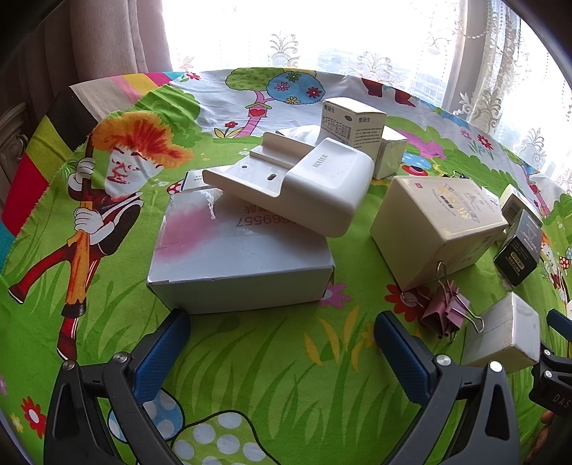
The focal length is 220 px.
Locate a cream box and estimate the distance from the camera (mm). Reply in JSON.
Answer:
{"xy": [436, 225], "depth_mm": 88}

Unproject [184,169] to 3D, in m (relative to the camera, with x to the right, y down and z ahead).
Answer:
(-0.102, -0.081, 0.204)

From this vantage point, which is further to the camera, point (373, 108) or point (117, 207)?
point (117, 207)

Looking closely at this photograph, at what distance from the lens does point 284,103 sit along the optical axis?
0.995 ft

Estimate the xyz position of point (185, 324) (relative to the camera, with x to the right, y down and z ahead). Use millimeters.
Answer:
(-51, 41, 103)

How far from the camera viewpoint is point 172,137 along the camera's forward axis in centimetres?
23.1

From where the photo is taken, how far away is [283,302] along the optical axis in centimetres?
11.4

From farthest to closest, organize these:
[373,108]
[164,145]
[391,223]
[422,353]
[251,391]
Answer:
[164,145] > [373,108] > [391,223] > [251,391] > [422,353]

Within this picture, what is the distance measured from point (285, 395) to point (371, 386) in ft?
0.15

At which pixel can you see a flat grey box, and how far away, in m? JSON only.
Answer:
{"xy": [240, 258], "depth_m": 0.096}

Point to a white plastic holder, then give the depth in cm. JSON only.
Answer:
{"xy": [304, 179], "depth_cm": 9.1}

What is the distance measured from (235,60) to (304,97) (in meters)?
0.17

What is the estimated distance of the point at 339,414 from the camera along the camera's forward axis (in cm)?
8.2

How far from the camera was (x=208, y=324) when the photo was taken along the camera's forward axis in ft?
0.36

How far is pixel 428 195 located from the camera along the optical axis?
4.05 inches

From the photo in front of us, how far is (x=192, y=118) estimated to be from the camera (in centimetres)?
25.4

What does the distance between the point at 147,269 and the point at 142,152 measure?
157 mm

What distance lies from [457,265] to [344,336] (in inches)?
3.83

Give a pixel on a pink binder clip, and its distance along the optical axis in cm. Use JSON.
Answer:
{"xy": [443, 315], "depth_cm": 9.4}

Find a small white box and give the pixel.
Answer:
[504, 336]

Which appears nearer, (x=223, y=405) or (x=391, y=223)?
(x=223, y=405)

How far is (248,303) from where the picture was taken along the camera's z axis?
0.361ft
